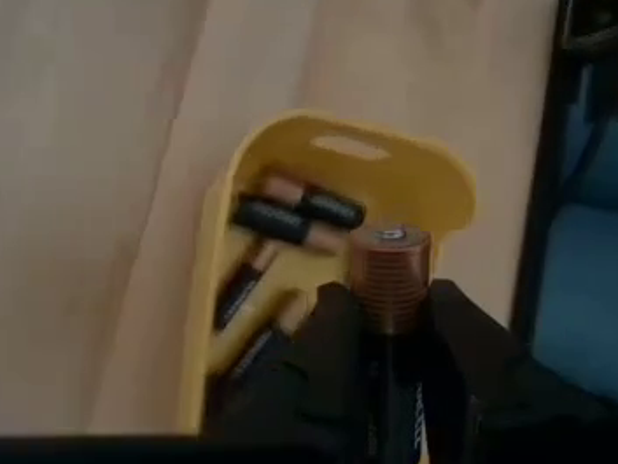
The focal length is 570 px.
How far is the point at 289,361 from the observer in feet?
0.247

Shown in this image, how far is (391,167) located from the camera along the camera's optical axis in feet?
0.751

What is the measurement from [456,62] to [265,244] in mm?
143

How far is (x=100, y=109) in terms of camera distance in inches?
8.35

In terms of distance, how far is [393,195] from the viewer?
9.60 inches

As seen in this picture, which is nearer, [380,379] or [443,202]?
[380,379]

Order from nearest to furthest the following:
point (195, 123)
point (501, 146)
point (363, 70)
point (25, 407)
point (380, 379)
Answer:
1. point (380, 379)
2. point (25, 407)
3. point (195, 123)
4. point (363, 70)
5. point (501, 146)

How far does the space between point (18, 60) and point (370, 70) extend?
0.150m

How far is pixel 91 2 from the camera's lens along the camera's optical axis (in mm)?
212

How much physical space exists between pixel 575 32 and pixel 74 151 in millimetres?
279

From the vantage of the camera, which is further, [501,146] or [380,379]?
[501,146]

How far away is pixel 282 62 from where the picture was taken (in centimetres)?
24.7

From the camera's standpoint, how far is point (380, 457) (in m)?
0.092

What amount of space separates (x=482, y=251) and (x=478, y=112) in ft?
0.241

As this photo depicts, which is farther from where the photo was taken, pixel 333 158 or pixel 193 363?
pixel 333 158

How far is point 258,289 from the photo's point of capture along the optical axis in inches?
9.37

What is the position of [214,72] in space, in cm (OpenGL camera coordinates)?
(-3.9, 6.6, -23.3)

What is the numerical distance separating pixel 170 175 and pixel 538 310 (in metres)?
0.213

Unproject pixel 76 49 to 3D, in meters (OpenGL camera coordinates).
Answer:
(-0.087, 0.068, -0.209)

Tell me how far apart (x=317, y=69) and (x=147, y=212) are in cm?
10.0

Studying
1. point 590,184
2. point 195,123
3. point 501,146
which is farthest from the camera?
point 590,184

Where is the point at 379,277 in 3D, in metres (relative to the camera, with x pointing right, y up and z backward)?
(0.012, -0.008, -0.095)

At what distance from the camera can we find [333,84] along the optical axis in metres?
0.258
